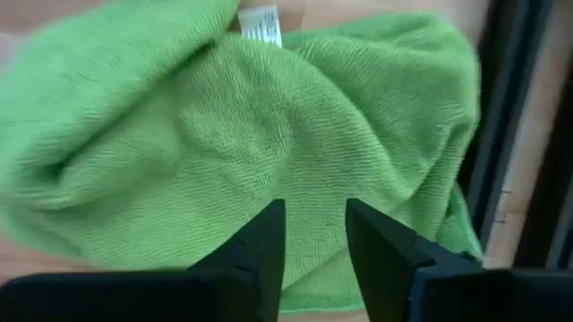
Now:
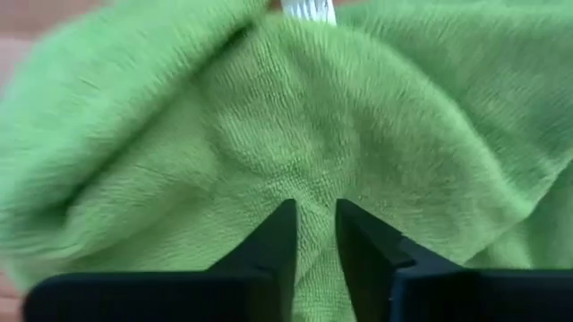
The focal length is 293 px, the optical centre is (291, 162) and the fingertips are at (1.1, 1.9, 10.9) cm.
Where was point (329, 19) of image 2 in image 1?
[277, 41]
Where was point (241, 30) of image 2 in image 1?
[205, 46]
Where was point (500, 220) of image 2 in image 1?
[388, 199]
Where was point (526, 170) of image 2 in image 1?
[409, 165]
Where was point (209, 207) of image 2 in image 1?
[171, 180]
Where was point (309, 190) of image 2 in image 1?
[252, 171]
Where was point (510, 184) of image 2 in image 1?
[398, 174]
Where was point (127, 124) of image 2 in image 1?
[114, 110]
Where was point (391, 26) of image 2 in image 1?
[317, 52]
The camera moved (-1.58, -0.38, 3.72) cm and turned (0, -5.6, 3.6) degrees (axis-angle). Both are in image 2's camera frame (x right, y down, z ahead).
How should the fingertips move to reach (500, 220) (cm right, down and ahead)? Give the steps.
Match in image 1: (388, 199)
Lens distortion: small
With the camera's turn undone = (388, 199) rotated by (0, 5.6, -3.6) degrees = (423, 193)
Parallax in x = 423 − 500 = -77 px
Pixels from centre = 423 − 291 = 132 px
Depth = (focal length × move right − pixels from centre × move ahead) ÷ parallax = (293 × (-1.58) − 132 × 3.72) ÷ (-77) = (-462.94 − 491.04) ÷ (-77) = -953.98 ÷ (-77) = 12.4 cm
Right of the camera ≈ 9.0 cm
Down from the camera ≈ 2.5 cm
From the fingertips = (right, down, depth) − fingertips = (9.0, 2.5, 12.4) − (1.1, 1.9, 10.9) = (7.9, 0.6, 1.5) cm
Between the fingers? no
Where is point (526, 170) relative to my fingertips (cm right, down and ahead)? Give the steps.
Match in image 1: (409, 165)
Lens distortion: small
With the camera's turn undone = (409, 165) rotated by (0, 5.6, -3.6) degrees = (444, 156)
Parallax in x = 444 − 526 = -82 px
Pixels from centre = 444 − 291 = 153 px
Depth = (focal length × move right − pixels from centre × move ahead) ÷ parallax = (293 × (-1.58) − 153 × 3.72) ÷ (-82) = (-462.94 − 569.16) ÷ (-82) = -1032.1 ÷ (-82) = 12.6 cm
Right of the camera ≈ 10.3 cm
Down from the camera ≈ 0.4 cm
From the fingertips = (right, down, depth) − fingertips = (10.3, 0.4, 12.6) − (1.1, 1.9, 10.9) = (9.2, -1.5, 1.7) cm
Between the fingers? no
